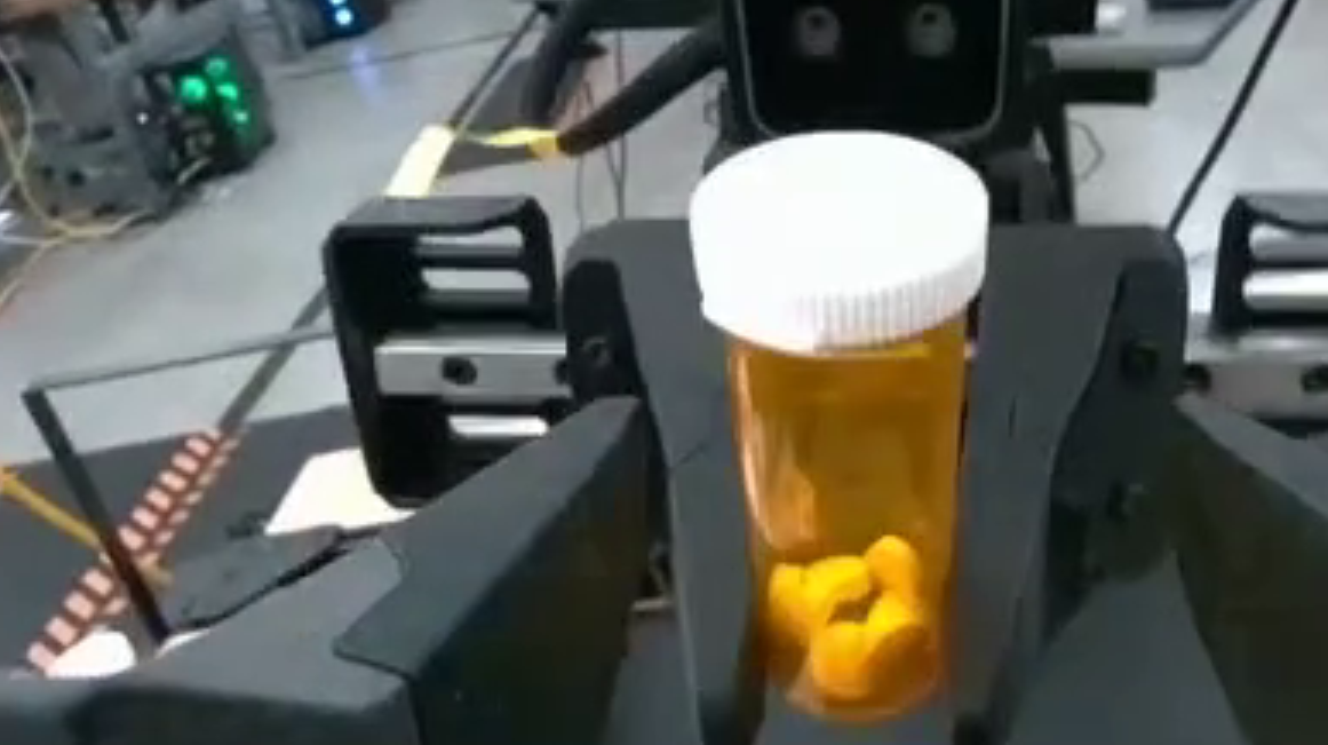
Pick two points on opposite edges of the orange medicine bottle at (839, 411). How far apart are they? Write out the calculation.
Real size: about 6.1 cm
Edge pixels: (839, 135), (839, 719)
Size in pixels = 719 - 135 = 584 px
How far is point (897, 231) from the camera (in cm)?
9.4
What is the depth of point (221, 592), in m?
0.550
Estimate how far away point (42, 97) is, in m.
3.795
